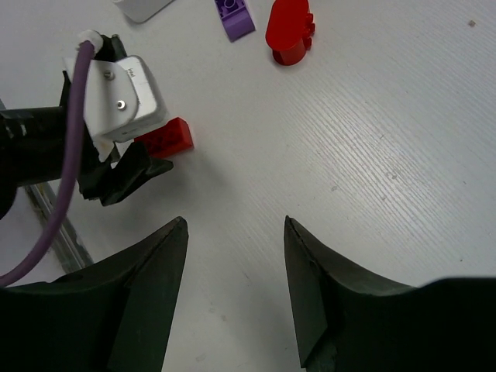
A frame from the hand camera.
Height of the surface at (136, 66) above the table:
18 cm
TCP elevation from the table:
17 cm
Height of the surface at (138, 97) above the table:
17 cm
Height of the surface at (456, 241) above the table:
0 cm
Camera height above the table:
31 cm
